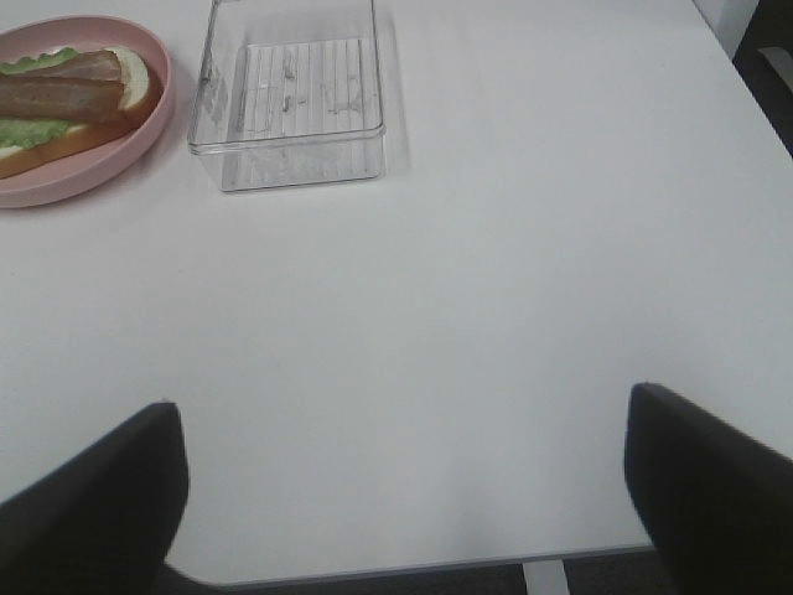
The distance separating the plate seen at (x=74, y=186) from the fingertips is 40 centimetres.
